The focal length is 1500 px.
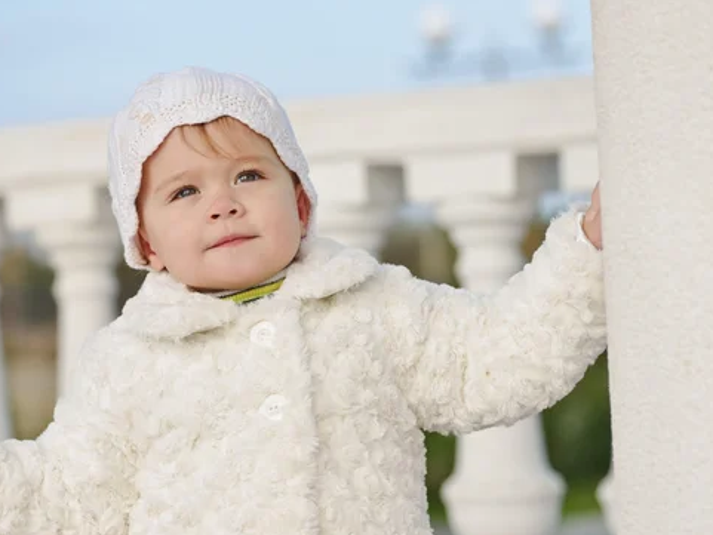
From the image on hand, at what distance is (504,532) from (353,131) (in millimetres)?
757

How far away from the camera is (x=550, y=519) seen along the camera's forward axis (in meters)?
2.68

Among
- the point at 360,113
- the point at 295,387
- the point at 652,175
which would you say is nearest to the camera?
the point at 652,175

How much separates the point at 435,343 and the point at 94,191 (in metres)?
1.21

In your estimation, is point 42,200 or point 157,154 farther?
point 42,200

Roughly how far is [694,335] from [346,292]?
0.68 metres

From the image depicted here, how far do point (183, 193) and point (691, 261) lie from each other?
0.76 metres

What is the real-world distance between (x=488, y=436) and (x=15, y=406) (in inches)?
211

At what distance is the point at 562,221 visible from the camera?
172 centimetres

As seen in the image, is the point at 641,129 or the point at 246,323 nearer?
the point at 641,129

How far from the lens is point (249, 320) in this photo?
1.79 m

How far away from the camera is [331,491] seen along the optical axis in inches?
69.0

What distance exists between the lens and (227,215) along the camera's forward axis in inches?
69.3

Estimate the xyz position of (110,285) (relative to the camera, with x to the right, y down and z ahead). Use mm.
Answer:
(-482, 35, 2924)

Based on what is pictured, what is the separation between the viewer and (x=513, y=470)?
8.72 feet

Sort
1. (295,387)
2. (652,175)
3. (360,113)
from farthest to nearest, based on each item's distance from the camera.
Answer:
(360,113)
(295,387)
(652,175)

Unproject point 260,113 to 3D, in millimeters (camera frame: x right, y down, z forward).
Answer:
(-117, -188, 1822)

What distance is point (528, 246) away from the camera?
7007 millimetres

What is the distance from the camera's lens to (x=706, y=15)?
3.94ft

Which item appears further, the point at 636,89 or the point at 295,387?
the point at 295,387

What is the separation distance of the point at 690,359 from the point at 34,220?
191 centimetres

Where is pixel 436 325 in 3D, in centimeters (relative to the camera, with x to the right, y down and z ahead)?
(10, 7, 183)

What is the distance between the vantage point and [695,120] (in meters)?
1.21
